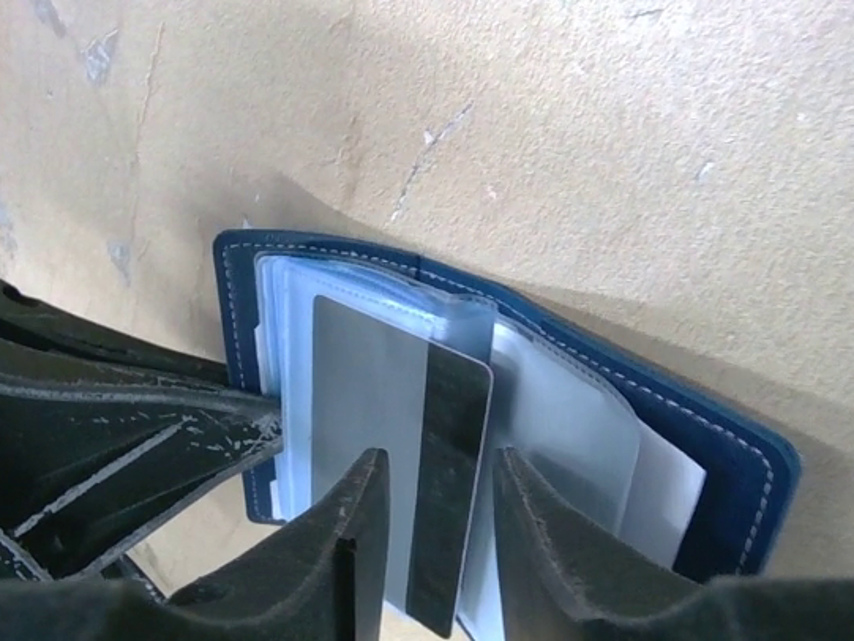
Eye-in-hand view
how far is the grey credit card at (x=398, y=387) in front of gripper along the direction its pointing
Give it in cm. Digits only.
2.2
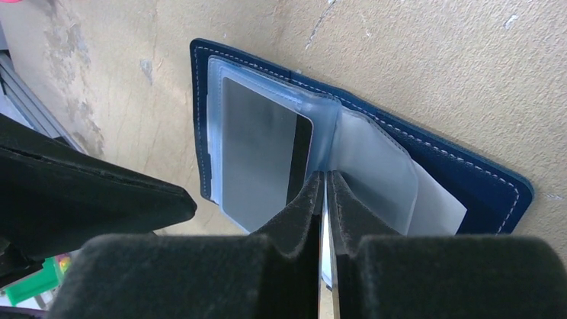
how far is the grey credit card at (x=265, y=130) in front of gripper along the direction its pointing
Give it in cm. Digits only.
1.6
